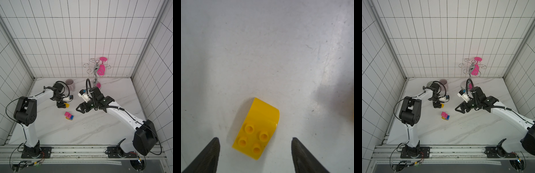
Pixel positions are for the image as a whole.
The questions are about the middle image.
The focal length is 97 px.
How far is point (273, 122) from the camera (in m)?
0.093
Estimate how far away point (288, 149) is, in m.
0.118
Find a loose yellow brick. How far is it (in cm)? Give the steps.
Pixel: (256, 130)
Edges: (243, 123), (271, 136)
Span in pixels = √((271 − 243)² + (136 − 123)²) = 31 px
Real span ≈ 3.0 cm
Depth = focal length × real span / span in pixels = 97 × 3.0 / 31 = 9.4 cm
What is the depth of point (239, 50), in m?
0.101
